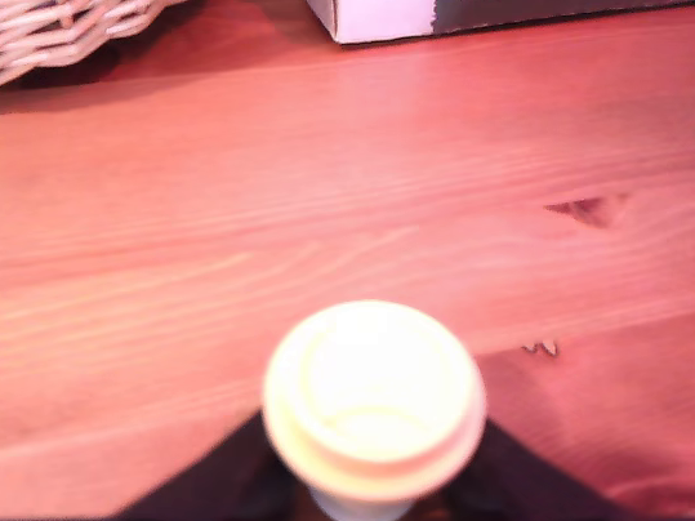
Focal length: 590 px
Judging by eye, the off-white coffee capsule at [374, 401] is 91 millimetres from the camera.
Judging by eye, the reddish-brown table at [312, 181] is 192 millimetres from the camera.
Judging by eye, point [22, 76] is 220 millimetres from the camera.
Judging by eye, point [178, 70] is 228 millimetres from the camera.
